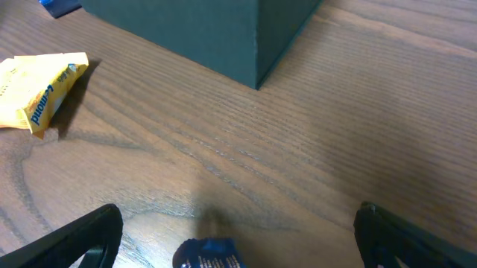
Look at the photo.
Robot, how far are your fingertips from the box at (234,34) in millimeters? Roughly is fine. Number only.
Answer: 115
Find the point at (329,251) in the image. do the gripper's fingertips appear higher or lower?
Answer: higher
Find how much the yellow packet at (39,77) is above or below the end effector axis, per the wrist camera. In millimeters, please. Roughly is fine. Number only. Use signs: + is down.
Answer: -35
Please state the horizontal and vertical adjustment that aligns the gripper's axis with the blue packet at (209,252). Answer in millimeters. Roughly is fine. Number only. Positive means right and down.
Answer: -13, 32
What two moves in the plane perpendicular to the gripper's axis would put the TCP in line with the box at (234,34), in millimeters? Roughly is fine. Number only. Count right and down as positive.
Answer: -2, -64
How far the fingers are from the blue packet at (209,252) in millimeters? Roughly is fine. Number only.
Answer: 37
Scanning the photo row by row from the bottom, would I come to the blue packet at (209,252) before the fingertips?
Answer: yes
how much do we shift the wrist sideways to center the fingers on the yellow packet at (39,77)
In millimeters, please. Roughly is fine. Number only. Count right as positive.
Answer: -145
